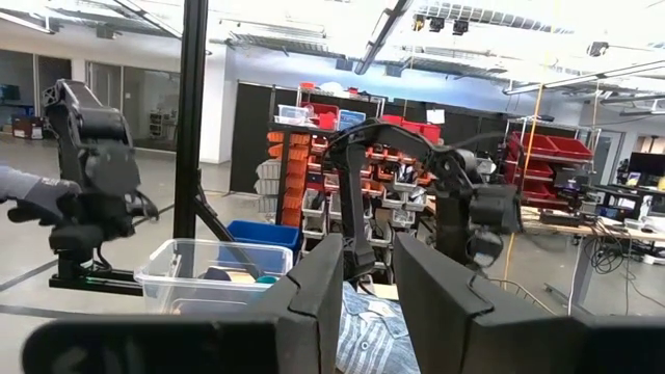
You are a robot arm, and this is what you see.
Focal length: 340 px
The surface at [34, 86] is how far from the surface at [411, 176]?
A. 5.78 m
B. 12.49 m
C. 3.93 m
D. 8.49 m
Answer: A
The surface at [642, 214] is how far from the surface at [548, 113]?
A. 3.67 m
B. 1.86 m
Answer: B
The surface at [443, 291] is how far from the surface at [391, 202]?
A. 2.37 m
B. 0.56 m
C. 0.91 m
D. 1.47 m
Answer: A
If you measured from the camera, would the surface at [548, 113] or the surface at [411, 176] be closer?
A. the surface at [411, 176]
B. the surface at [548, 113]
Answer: A
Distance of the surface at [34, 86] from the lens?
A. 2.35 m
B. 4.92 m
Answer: B
